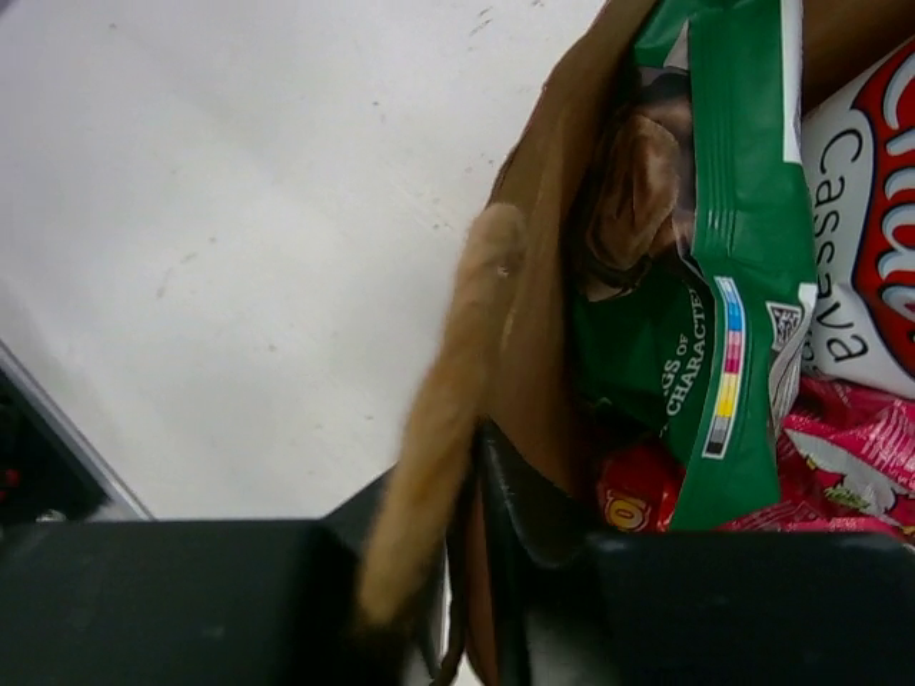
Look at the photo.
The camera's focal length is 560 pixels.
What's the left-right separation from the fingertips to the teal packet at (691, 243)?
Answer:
7.0 centimetres to the right
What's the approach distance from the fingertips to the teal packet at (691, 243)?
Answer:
about 5.5 centimetres
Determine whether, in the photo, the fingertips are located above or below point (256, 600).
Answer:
above
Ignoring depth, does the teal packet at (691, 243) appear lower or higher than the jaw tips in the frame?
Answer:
higher
